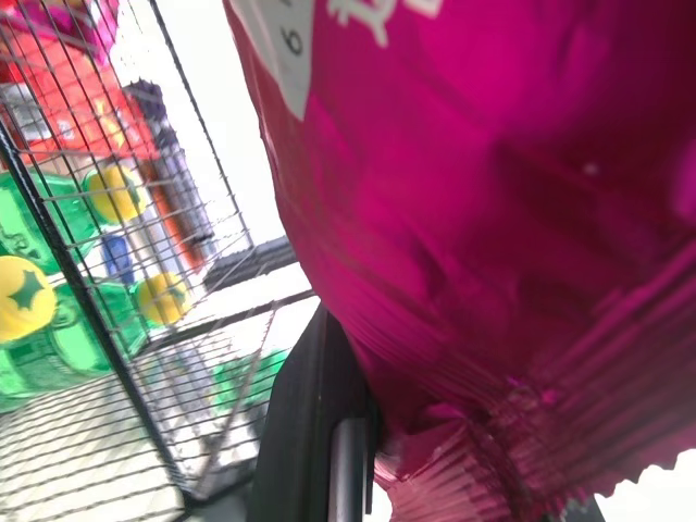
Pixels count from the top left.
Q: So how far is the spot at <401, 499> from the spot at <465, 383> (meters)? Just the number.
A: 0.031
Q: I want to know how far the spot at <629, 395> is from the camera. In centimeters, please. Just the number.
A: 5.0
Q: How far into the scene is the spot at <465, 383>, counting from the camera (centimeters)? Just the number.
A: 6.3
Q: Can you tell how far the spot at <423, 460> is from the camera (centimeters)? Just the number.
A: 7.4
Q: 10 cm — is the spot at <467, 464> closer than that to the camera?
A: Yes.
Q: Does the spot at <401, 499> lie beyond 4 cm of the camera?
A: Yes.
